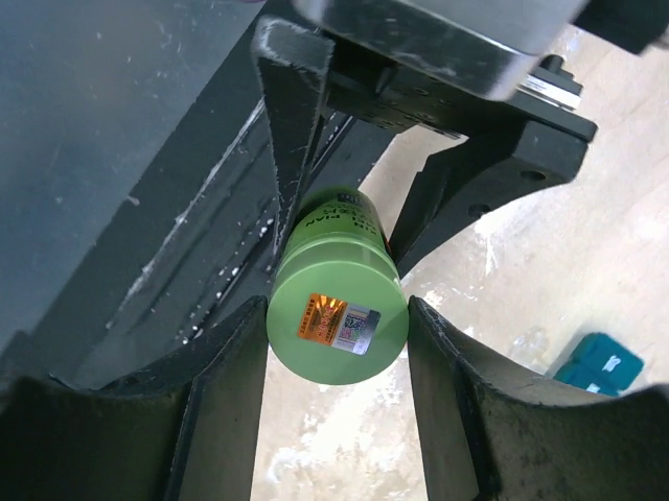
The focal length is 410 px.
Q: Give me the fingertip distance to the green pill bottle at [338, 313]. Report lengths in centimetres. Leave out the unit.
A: 1
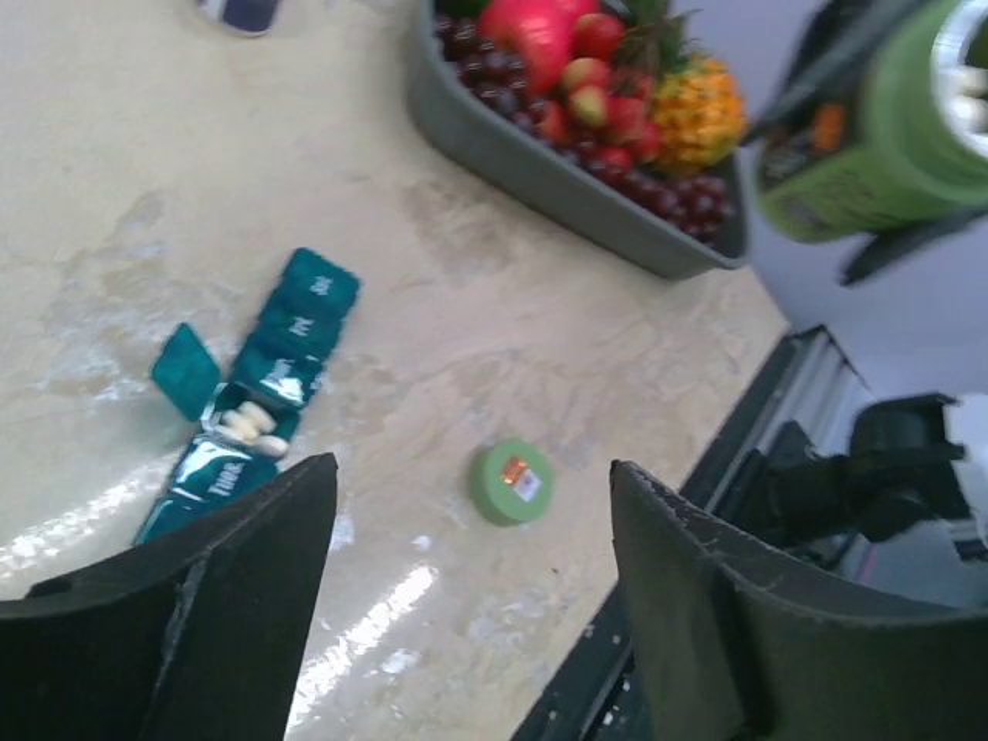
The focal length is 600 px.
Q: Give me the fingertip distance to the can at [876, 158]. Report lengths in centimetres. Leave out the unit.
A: 13
